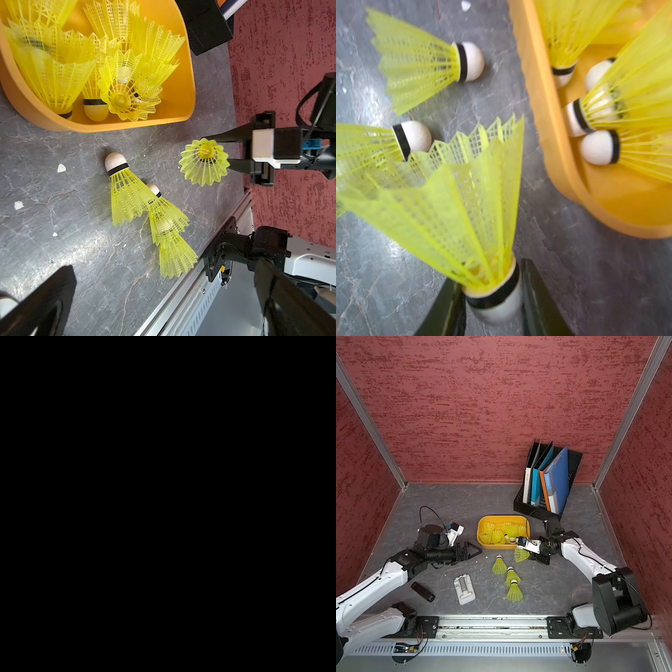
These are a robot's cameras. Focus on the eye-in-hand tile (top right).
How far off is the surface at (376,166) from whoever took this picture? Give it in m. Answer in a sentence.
The surface at (376,166) has a depth from the camera of 0.130 m.
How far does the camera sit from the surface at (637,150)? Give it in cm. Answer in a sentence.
Along the camera's viewing axis, the surface at (637,150) is 14.4 cm out.
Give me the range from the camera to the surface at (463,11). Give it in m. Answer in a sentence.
The surface at (463,11) sits 0.171 m from the camera.
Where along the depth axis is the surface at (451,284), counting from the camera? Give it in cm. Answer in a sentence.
In this image, the depth of the surface at (451,284) is roughly 7.3 cm.
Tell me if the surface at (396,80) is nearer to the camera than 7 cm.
nope
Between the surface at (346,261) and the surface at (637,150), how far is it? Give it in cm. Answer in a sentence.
A string stretched from the surface at (637,150) to the surface at (346,261) would measure 23.7 cm.
